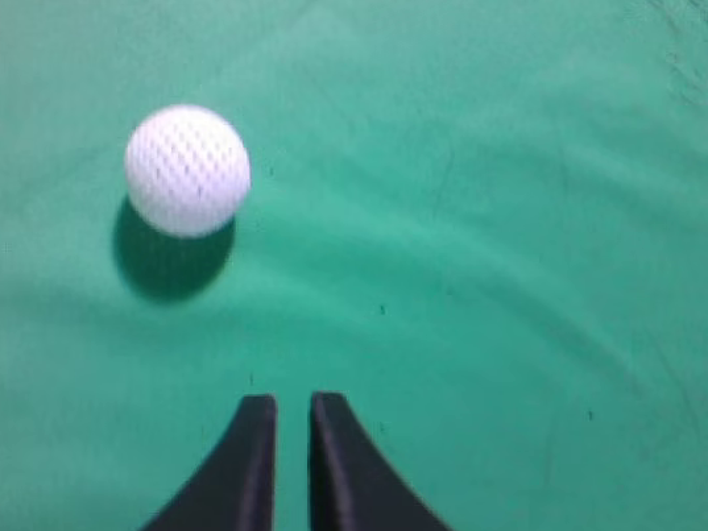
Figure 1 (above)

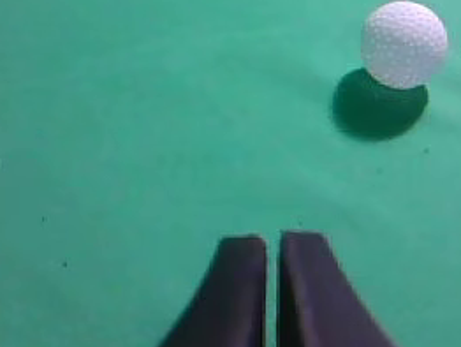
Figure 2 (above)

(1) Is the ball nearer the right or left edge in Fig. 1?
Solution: left
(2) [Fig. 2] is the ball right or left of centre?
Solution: right
